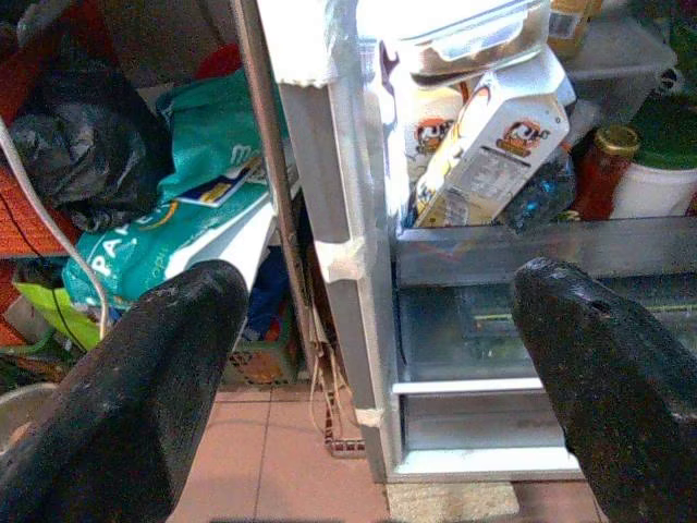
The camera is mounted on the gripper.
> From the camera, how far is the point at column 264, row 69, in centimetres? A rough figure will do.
38 cm from the camera.
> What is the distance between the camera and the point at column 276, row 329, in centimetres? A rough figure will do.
The depth is 71 cm.
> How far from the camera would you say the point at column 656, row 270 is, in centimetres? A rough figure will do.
That's 50 cm.
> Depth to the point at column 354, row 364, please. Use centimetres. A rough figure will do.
Approximately 40 cm.
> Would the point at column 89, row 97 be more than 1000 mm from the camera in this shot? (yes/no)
No
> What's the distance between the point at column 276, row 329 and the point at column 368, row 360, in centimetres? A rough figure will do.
Looks like 35 cm.
